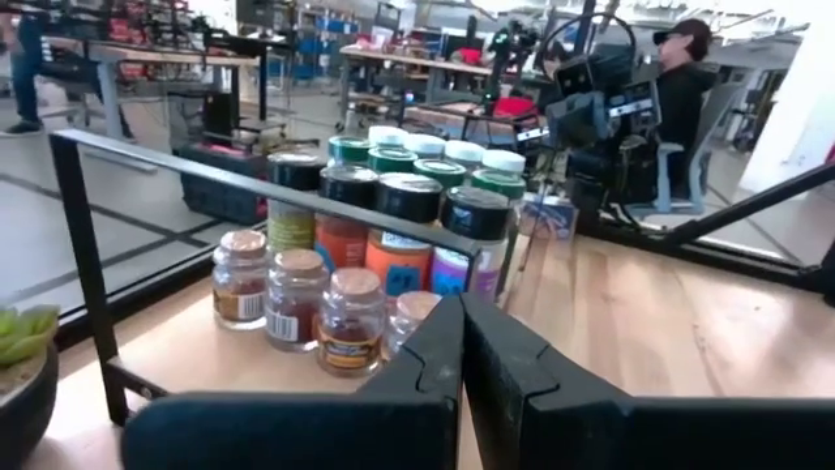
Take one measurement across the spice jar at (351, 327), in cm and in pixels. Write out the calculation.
Actual size ~ 6.5 cm
Edges: (351, 268), (351, 375)
Apparent size = 375 - 268 = 107 px
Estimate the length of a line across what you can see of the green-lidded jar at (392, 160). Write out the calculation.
Actual size ~ 4.0 cm
Edges: (369, 160), (416, 160)
Apparent size = 416 - 369 = 47 px
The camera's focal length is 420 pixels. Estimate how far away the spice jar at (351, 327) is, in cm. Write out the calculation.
Distance = focal length * actual size / apparent size = 420 * 6.5 / 107 = 25.5 cm
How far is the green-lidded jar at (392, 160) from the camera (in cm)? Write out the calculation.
Distance = focal length * actual size / apparent size = 420 * 4.0 / 47 = 35.7 cm
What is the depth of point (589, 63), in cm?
53.0
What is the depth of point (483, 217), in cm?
25.5
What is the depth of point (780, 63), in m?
4.135
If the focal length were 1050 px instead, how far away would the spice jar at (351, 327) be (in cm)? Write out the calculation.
Distance = focal length * actual size / apparent size = 1050 * 6.5 / 107 = 63.8 cm
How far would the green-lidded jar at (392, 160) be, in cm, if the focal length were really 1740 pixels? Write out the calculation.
Distance = focal length * actual size / apparent size = 1740 * 4.0 / 47 = 148.1 cm
